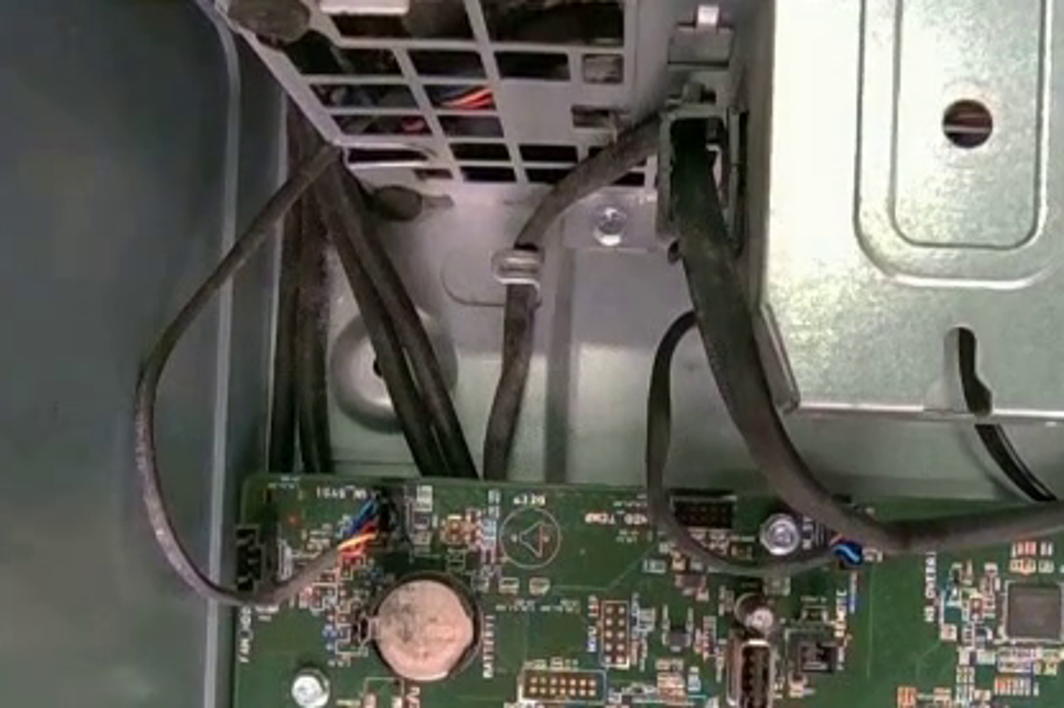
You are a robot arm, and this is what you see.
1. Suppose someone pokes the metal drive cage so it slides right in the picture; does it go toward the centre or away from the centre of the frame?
away from the centre
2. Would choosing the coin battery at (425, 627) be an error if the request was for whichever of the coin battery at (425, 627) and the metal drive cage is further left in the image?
no
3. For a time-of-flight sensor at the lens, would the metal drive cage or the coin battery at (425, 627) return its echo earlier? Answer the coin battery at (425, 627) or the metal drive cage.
the metal drive cage
